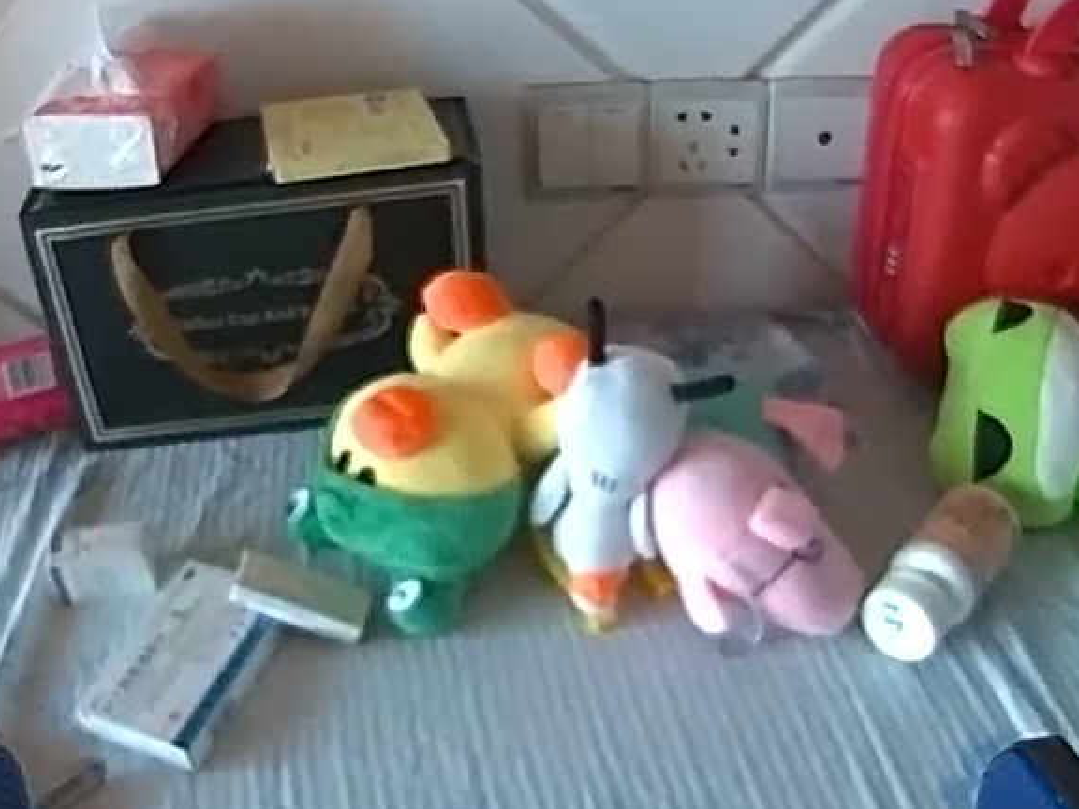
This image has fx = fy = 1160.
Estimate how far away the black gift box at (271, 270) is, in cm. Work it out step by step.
Physical size ≈ 27.5 cm
Edges: (41, 297), (482, 246)
Apparent size = √((482 − 41)² + (297 − 246)²) = 444 px
Distance from the camera = focal length × physical size ÷ apparent size = 1160 × 27.5 ÷ 444 = 71.8 cm
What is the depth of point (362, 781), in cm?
53.5
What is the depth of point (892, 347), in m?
0.75
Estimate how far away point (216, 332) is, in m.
0.70
